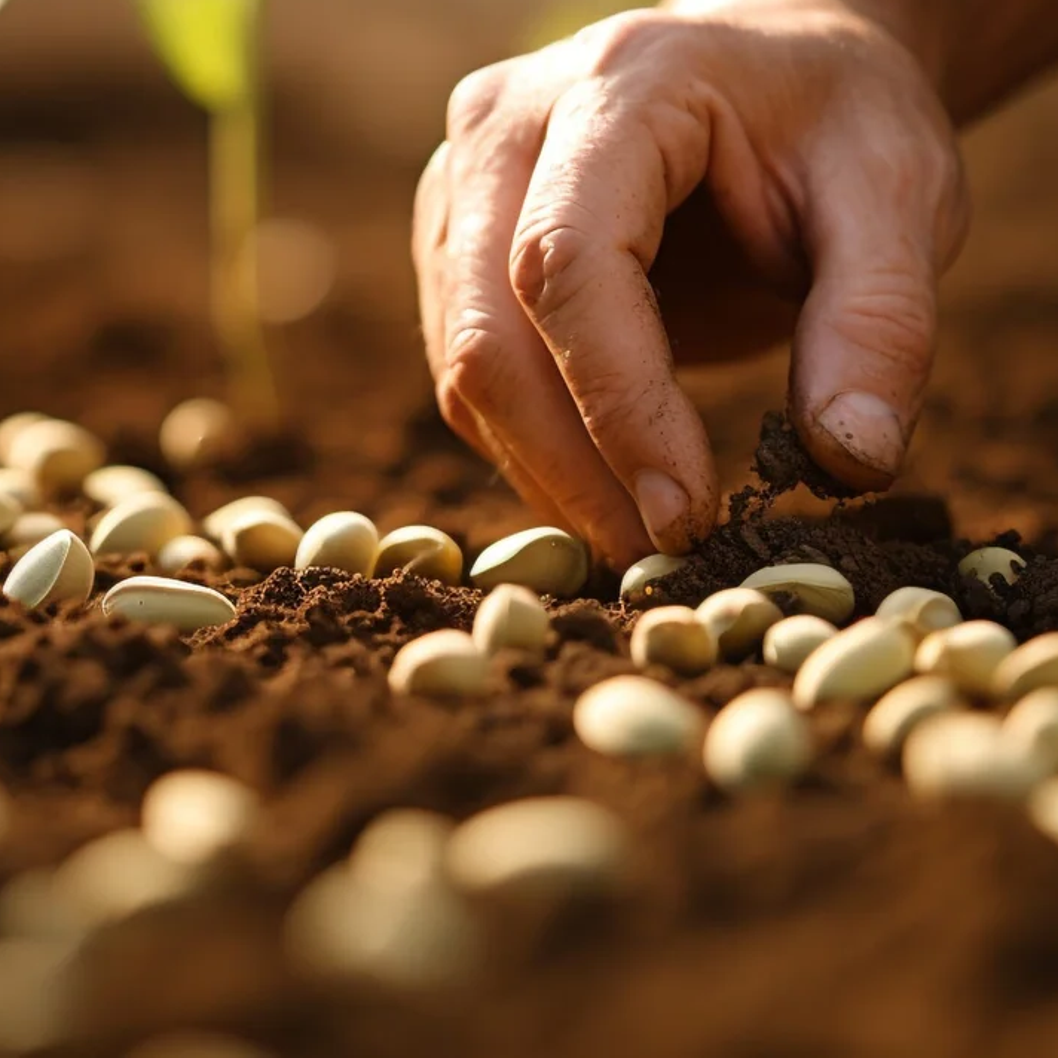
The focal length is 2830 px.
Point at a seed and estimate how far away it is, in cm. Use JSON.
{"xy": [538, 847], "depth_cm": 29.4}
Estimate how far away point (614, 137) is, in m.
0.390
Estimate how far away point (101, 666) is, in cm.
34.9
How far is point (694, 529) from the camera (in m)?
0.394
